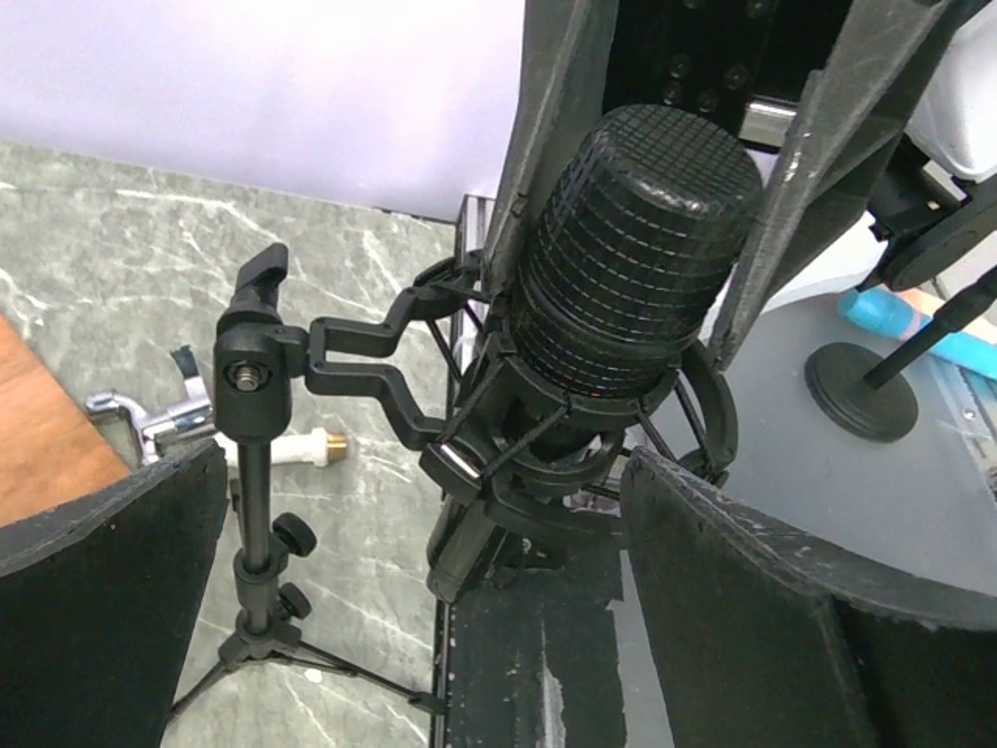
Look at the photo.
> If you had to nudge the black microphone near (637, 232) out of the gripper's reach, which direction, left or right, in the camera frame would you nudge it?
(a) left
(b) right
(b) right
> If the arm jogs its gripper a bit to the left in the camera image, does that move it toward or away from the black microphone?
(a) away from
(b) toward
(a) away from
